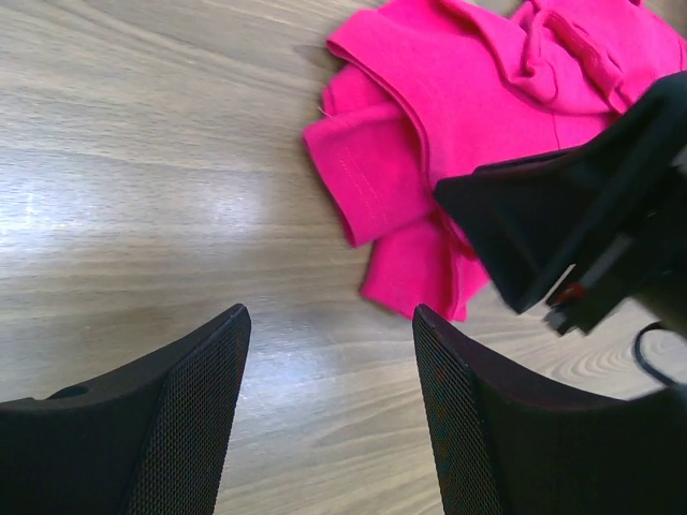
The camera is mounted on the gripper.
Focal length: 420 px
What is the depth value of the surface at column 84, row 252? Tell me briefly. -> Its depth is about 174mm.
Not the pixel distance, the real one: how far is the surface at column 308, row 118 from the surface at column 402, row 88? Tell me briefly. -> It comes to 52mm.
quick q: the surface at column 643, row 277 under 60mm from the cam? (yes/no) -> No
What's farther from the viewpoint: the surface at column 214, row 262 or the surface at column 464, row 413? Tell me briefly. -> That would be the surface at column 214, row 262.
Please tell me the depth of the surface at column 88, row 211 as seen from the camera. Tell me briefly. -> 174mm or so.
